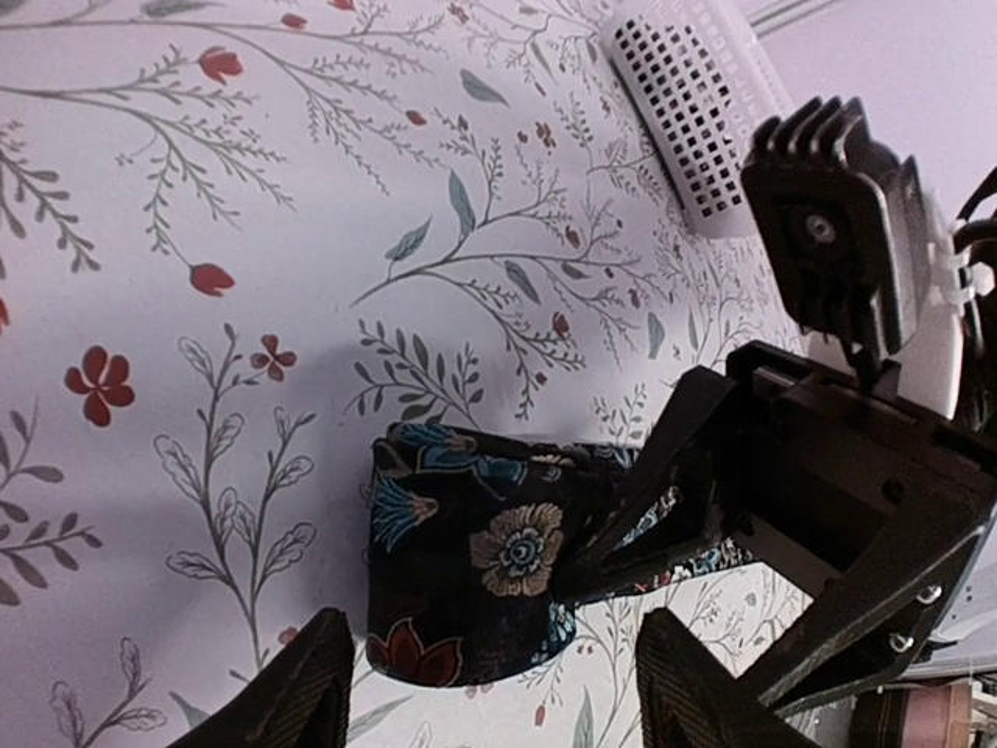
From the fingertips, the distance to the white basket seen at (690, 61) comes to 14.8 inches.
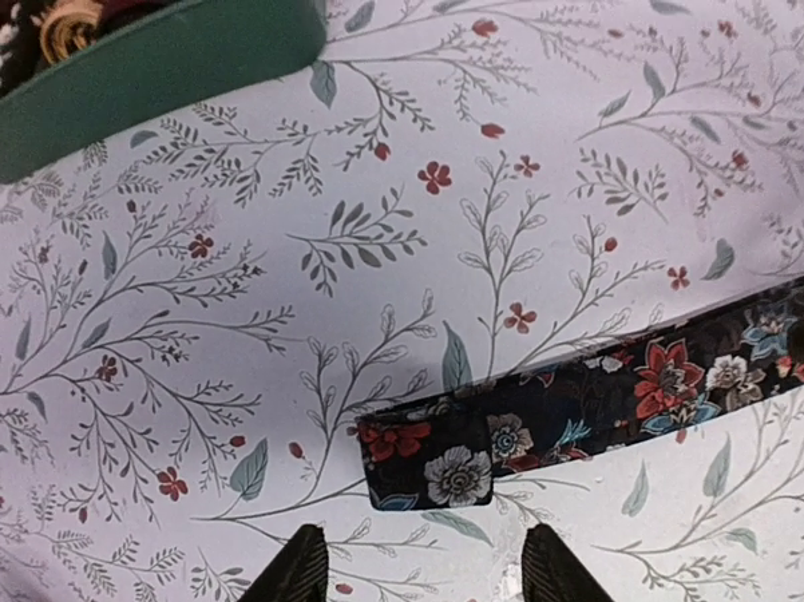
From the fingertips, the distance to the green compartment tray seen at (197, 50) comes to 9.4 inches.
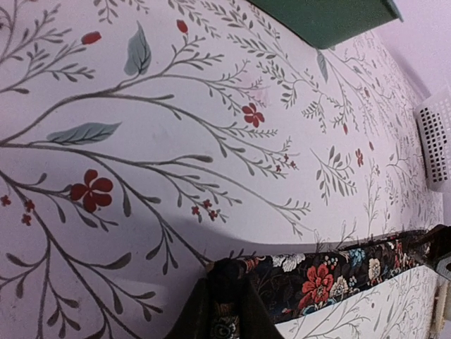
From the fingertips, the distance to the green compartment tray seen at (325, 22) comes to 7.5 inches.
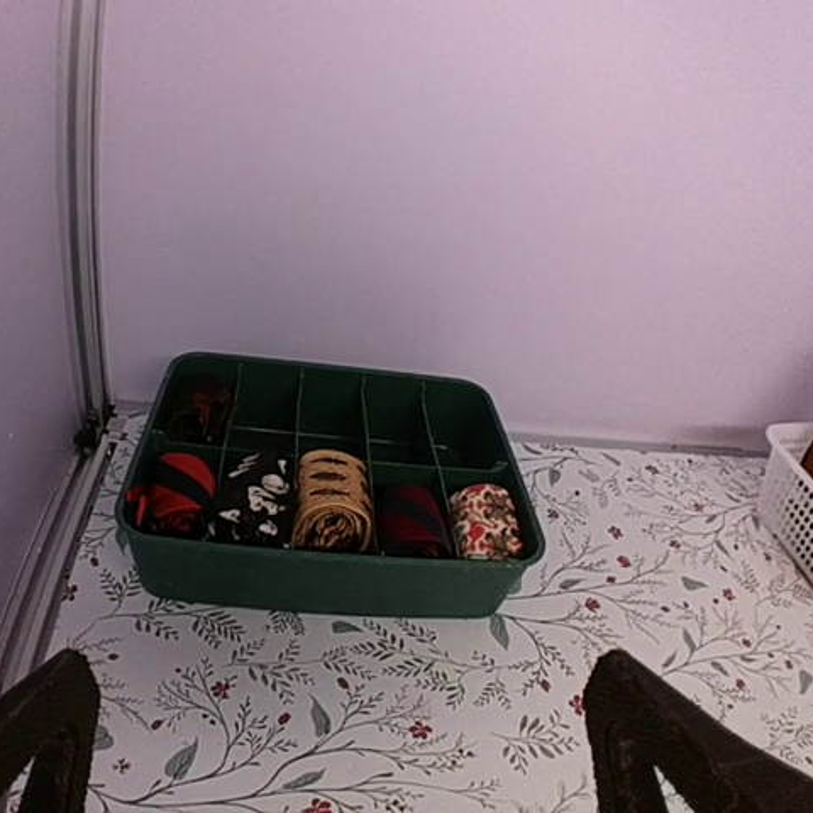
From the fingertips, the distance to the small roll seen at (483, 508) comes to 13.6 inches.
